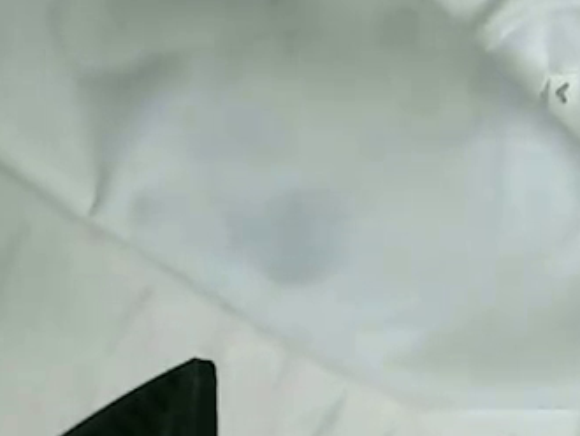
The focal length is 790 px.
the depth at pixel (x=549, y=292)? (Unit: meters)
Roughly 0.22 meters.

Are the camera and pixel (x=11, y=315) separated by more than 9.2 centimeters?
Yes.

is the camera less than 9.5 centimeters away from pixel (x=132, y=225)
No.

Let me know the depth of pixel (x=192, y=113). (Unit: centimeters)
Roughly 21 centimeters.

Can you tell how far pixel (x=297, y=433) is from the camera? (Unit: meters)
Roughly 0.22 meters.

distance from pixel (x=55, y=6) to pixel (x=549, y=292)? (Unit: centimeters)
Roughly 15 centimeters.

